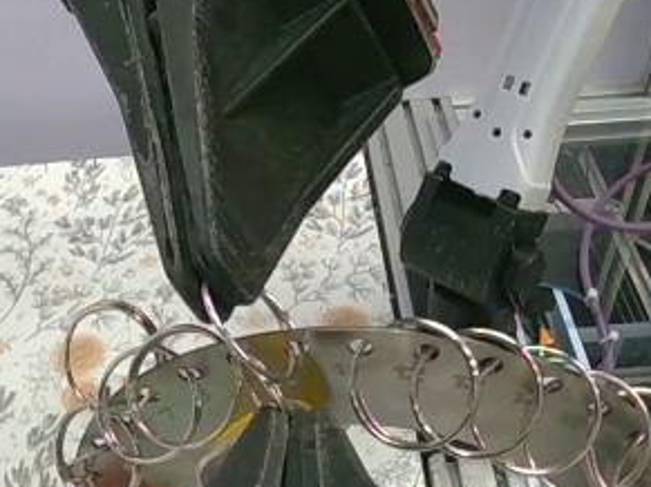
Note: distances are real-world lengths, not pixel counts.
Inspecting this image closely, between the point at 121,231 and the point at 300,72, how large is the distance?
1.965 ft

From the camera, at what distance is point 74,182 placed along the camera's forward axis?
0.806 m

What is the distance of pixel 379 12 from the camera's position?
19.5 centimetres

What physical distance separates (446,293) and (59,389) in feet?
0.949

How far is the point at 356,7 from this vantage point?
191mm

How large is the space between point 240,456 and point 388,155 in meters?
0.724

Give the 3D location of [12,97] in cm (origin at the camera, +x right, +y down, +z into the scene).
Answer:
(-29.9, -13.9, 83.5)

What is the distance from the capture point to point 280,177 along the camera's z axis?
6.43 inches

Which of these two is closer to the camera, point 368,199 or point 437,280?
point 437,280

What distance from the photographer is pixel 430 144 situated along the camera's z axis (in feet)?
2.744

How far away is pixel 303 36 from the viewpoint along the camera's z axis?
0.591 ft

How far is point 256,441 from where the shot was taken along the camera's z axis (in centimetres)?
12.0

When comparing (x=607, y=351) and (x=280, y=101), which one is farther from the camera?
(x=607, y=351)

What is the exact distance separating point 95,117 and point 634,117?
52.5 cm

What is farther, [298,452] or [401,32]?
[401,32]

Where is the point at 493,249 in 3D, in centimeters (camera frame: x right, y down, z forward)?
(10.1, 0.4, 53.1)

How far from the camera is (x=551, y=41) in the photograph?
516 mm
